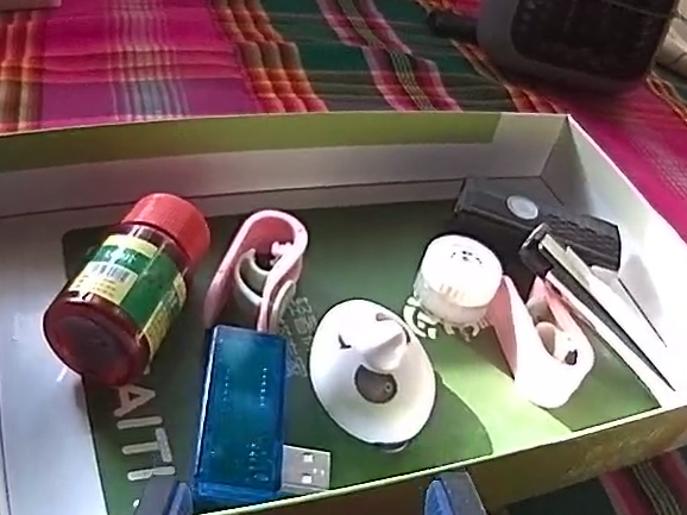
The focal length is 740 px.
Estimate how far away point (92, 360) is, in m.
0.194
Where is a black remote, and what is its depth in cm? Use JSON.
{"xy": [530, 220], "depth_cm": 25.7}
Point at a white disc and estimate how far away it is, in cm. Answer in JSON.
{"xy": [372, 371], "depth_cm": 19.6}
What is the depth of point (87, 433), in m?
0.189
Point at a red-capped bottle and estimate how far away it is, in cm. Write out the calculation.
Location: (128, 287)
Endpoints: (89, 255), (174, 321)
Size in pixels = sqrt((174 - 89)^2 + (321 - 255)^2) = 108 px
Physical size: about 2.9 cm
Distance = focal length * physical size / size in pixels = 740 * 2.9 / 108 = 19.9 cm
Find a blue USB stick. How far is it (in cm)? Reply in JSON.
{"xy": [240, 407], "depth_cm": 18.8}
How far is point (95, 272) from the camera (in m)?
0.188
